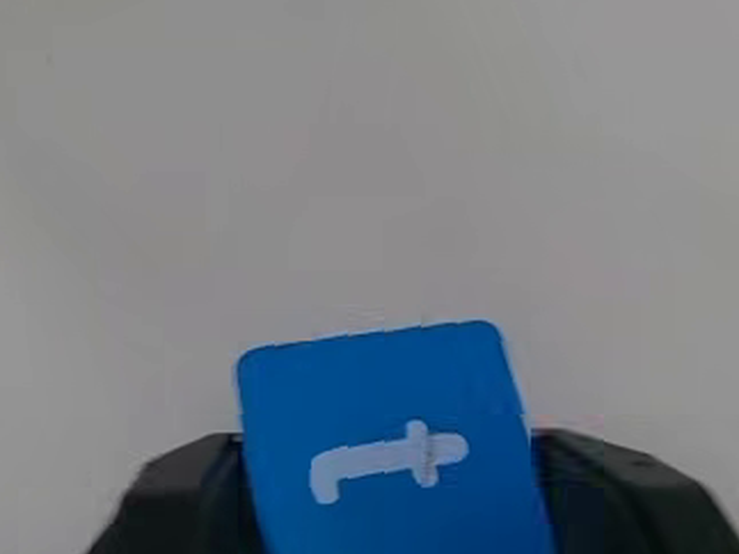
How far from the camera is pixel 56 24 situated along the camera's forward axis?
15.3cm

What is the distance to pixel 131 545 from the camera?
0.07 metres

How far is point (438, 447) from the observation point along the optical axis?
3.89 inches

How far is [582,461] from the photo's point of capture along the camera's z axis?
92 mm

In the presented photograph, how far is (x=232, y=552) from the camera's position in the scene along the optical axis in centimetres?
8.2

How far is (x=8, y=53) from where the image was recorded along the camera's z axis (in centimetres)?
15.0

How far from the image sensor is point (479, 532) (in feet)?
0.31
